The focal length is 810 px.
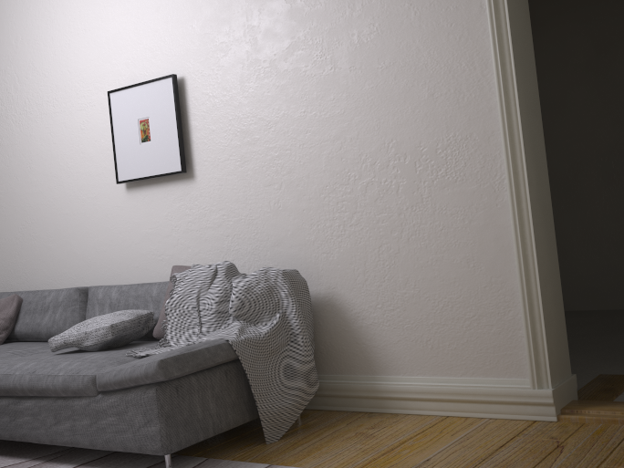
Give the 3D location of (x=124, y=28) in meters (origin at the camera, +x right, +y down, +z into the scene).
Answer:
(-1.15, -1.26, 4.97)

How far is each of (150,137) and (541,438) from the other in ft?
9.19

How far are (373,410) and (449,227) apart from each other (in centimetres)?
102

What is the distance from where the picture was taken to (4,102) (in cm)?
575

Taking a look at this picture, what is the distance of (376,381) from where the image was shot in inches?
160

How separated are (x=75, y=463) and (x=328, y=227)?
163 cm

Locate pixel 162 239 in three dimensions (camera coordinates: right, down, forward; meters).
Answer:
(-0.89, 0.03, 4.90)

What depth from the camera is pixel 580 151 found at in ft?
22.0

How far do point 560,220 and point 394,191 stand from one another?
3400mm

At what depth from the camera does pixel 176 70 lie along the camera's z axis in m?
4.74

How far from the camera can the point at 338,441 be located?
3.64 metres

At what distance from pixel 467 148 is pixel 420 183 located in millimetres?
298

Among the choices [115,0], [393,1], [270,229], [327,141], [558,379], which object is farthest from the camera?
[115,0]

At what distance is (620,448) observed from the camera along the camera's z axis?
306 centimetres

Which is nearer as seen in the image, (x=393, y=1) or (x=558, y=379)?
(x=558, y=379)

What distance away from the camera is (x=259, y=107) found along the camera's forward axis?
439 cm

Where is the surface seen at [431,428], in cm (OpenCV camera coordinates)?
(54, 87, 366)

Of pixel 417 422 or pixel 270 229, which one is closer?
pixel 417 422

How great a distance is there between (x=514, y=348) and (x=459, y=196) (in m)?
0.73

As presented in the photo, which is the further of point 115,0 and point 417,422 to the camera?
point 115,0

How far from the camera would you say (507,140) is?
3.54 m

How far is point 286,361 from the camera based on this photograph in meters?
3.88

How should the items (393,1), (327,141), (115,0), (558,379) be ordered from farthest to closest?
1. (115,0)
2. (327,141)
3. (393,1)
4. (558,379)
